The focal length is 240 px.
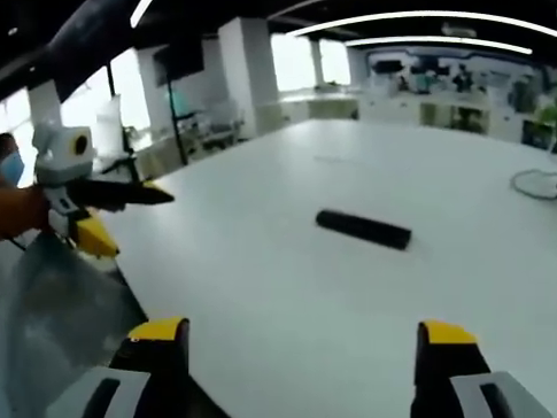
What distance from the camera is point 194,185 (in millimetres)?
658

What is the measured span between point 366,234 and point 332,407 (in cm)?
23.8

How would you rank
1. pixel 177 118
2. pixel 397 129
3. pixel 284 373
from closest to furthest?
pixel 284 373
pixel 397 129
pixel 177 118

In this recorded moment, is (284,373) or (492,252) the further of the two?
(492,252)

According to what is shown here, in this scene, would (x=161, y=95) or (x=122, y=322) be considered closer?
(x=122, y=322)

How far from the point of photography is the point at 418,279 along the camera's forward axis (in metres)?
0.245

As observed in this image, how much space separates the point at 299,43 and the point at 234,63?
154.5 centimetres

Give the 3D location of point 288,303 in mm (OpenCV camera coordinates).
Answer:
(10, 106, 258)

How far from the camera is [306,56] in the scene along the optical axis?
158.84 inches

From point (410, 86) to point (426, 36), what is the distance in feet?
4.169

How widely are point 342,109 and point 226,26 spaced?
7.791 ft

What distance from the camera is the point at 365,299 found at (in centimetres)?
24.2

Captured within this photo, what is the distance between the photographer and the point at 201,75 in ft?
10.453

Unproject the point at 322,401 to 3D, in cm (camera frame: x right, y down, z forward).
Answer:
(3.2, 16.0, 15.3)

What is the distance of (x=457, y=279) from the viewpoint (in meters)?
0.225

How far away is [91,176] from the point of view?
0.253 meters

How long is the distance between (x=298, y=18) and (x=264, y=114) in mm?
2148

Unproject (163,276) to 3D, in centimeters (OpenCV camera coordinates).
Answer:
(-17.5, 10.2, 33.1)

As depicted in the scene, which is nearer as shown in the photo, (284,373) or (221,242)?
(284,373)

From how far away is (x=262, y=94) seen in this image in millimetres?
3434

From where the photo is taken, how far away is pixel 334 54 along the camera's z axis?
4275mm

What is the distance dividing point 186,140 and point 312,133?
1.541m

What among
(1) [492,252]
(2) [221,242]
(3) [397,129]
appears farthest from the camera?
(3) [397,129]
